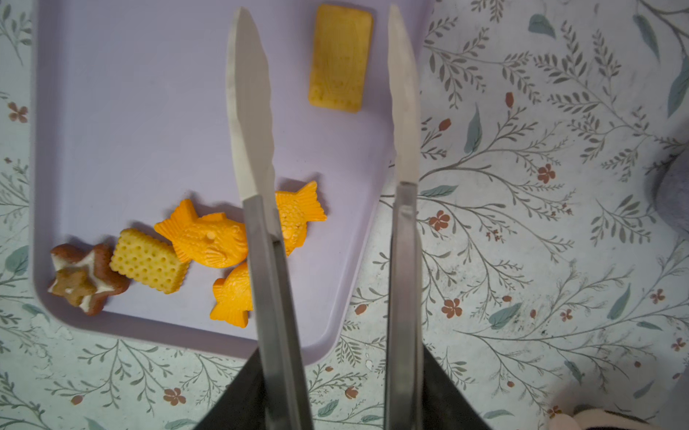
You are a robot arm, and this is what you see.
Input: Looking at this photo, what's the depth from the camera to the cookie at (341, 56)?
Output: 15.7 cm.
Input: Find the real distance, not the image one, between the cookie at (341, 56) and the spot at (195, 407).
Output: 29.5 cm.
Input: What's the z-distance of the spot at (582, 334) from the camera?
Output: 23.6 cm.
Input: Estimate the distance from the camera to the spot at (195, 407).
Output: 22.1 cm.
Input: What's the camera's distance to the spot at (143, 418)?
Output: 21.9 cm.
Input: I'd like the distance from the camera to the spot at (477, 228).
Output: 20.4 cm.
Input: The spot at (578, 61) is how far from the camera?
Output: 18.1 cm.
